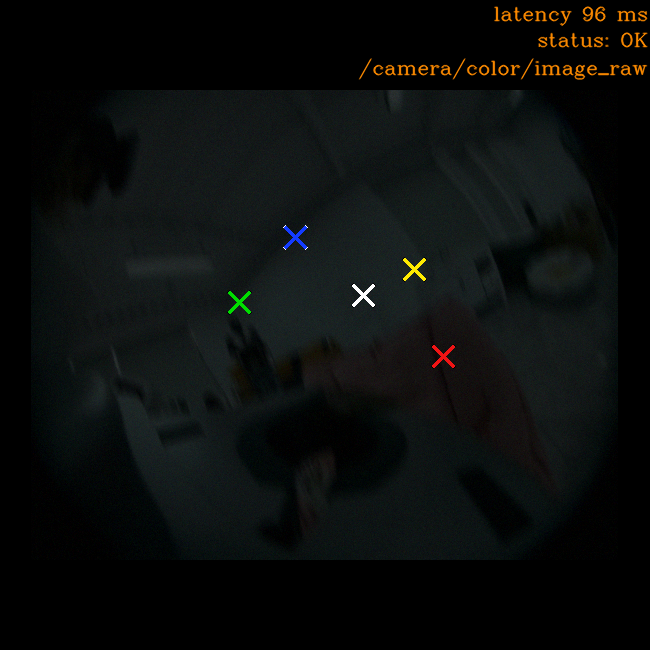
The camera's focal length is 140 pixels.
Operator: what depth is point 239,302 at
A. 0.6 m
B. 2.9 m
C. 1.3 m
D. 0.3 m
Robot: B
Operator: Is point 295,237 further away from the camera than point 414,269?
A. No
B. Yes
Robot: B
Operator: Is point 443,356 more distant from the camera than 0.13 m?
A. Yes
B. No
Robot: A
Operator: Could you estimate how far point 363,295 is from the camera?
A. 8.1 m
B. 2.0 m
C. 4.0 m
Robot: B
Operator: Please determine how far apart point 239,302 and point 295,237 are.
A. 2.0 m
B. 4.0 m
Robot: A
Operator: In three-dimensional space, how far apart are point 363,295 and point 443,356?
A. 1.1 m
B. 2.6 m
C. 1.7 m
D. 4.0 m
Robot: C
